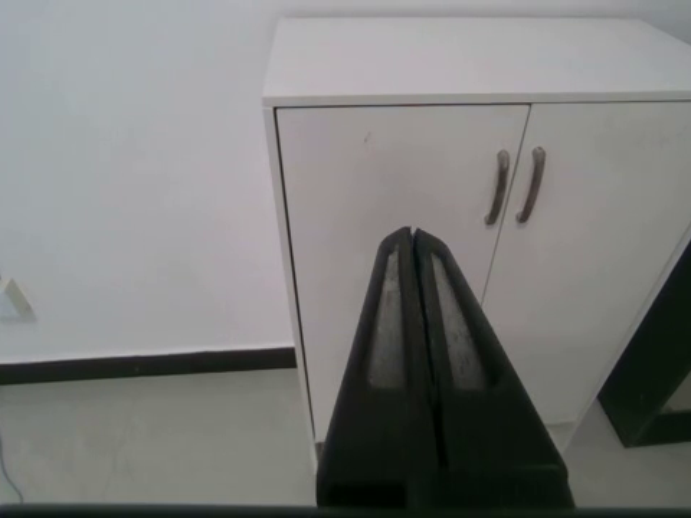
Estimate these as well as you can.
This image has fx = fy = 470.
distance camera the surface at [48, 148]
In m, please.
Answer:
0.80 metres
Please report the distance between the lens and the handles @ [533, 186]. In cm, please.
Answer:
53 centimetres
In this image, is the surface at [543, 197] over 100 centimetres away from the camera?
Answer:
No
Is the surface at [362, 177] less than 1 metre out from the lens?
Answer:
Yes
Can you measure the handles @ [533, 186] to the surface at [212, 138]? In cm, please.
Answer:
52 centimetres
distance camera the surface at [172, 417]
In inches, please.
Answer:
43 inches
